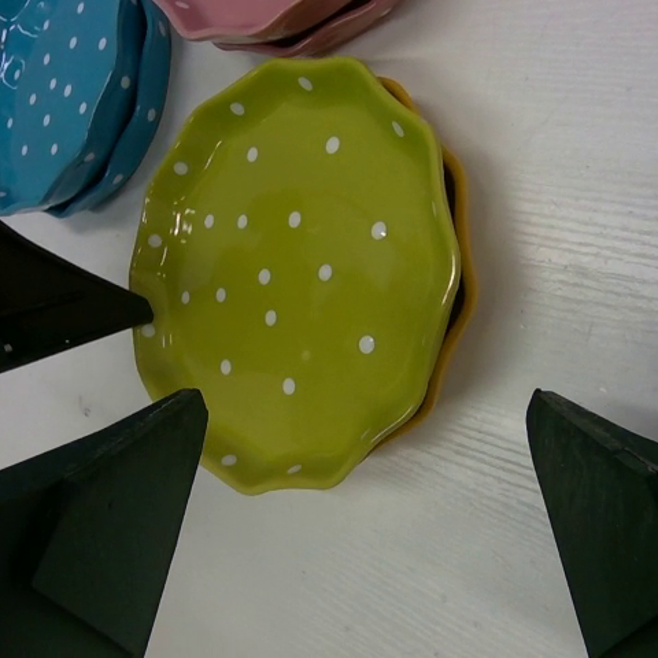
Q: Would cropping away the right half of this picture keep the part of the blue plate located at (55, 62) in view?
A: yes
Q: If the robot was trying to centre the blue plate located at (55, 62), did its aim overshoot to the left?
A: no
